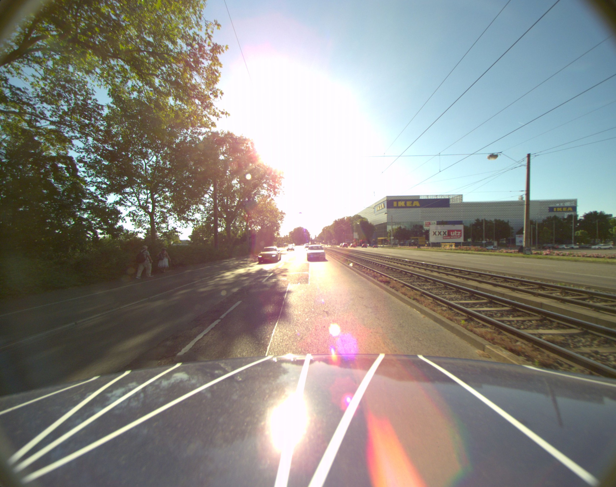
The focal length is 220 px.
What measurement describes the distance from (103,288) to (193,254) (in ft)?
30.3

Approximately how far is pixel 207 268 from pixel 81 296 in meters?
8.19

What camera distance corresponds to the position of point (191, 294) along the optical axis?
315 inches

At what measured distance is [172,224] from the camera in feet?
53.8

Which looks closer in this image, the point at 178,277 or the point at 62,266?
the point at 62,266

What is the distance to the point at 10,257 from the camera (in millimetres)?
7706

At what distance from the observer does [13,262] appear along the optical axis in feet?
24.6

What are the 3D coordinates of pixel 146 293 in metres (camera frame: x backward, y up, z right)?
(-8.03, -1.77, -6.04)

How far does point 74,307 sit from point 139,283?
13.3 feet

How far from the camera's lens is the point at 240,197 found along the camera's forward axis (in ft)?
108

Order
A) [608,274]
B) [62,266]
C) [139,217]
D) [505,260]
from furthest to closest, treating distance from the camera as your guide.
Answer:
1. [505,260]
2. [139,217]
3. [608,274]
4. [62,266]

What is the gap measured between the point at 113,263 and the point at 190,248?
7.87 meters

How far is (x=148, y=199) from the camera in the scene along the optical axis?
14114 mm

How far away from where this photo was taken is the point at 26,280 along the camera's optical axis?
23.6ft

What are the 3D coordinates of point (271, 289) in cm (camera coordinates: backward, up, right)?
(-810, -162, -140)

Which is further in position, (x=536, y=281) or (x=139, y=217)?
(x=139, y=217)

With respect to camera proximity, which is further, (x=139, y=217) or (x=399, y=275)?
(x=139, y=217)

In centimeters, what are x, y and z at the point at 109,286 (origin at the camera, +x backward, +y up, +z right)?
(-943, -175, -872)

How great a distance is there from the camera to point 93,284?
9188 millimetres

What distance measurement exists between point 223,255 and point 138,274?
13365 millimetres

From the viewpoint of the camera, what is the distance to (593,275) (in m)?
10.6

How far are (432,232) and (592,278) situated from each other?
47123mm

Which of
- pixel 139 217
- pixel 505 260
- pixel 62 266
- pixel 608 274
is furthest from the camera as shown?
pixel 505 260
